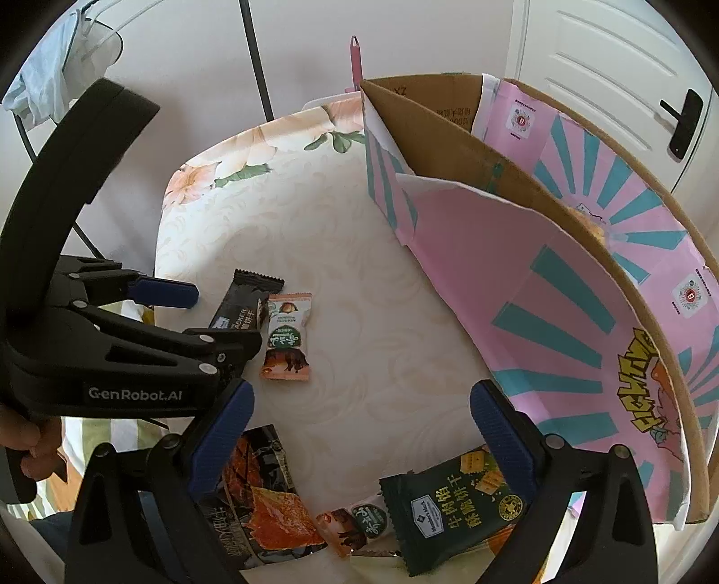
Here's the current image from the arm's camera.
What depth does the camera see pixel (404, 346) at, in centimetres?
15.7 centimetres
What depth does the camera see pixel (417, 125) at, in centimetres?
11.5 centimetres
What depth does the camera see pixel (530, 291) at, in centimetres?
9.7 centimetres
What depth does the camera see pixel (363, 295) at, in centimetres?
17.5 centimetres
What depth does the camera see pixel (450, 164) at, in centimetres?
10.8 centimetres
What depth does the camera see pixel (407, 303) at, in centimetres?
17.0 centimetres
